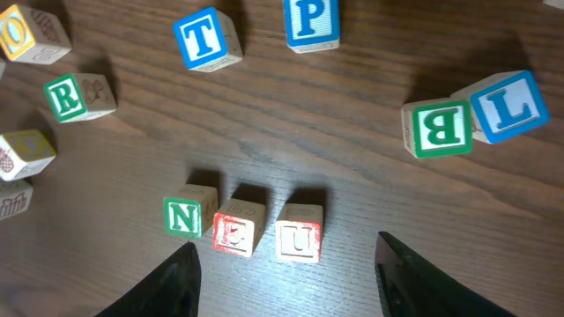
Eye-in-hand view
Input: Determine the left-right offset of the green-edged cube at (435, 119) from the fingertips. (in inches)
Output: Right: 3.4 inches
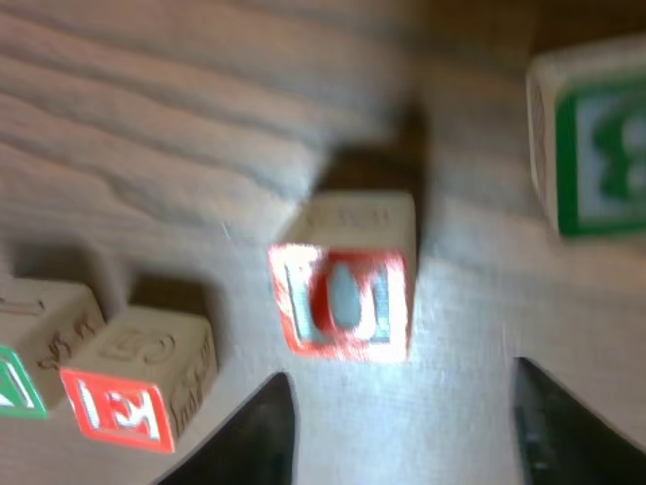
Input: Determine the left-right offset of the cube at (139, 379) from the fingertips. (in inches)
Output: Left: 2.8 inches
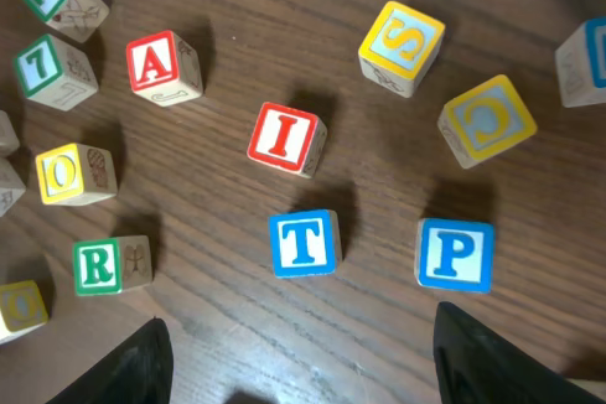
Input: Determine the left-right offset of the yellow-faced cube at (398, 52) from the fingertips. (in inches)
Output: Right: 1.9 inches
